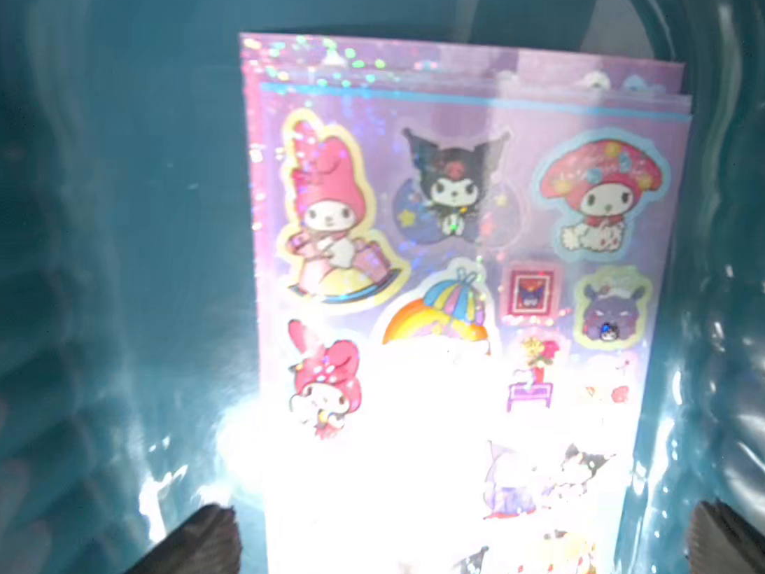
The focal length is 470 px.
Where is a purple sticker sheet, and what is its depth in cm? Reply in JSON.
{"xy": [467, 178], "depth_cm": 9.8}
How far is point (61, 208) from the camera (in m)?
0.100
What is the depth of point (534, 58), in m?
0.093
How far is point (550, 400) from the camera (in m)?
0.114
